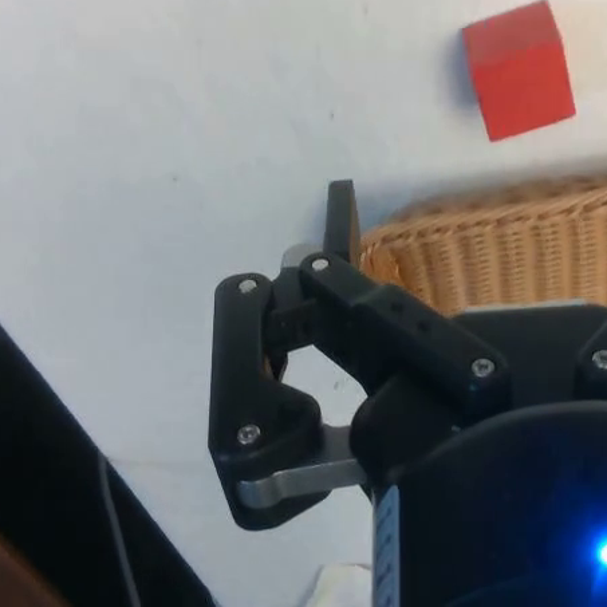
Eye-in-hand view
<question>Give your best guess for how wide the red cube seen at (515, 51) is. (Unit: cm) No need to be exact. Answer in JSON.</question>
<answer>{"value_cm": 5}</answer>
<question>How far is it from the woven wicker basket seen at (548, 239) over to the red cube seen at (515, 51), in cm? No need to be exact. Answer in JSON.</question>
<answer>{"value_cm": 16}</answer>
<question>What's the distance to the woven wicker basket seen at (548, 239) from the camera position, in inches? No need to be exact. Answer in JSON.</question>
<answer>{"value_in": 22}</answer>
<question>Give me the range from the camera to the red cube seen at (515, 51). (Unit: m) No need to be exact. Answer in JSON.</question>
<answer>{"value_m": 0.43}</answer>
